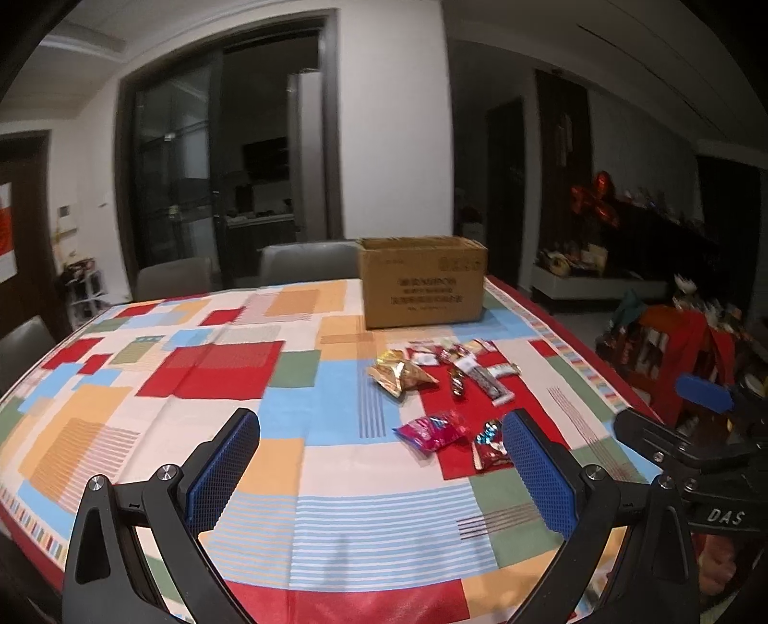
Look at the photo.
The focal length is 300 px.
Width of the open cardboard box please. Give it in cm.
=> Around 23 cm.
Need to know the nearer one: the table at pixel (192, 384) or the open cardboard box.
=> The table.
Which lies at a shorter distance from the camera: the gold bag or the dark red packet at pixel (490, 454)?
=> The dark red packet.
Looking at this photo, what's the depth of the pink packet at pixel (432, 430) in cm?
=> Around 29 cm.
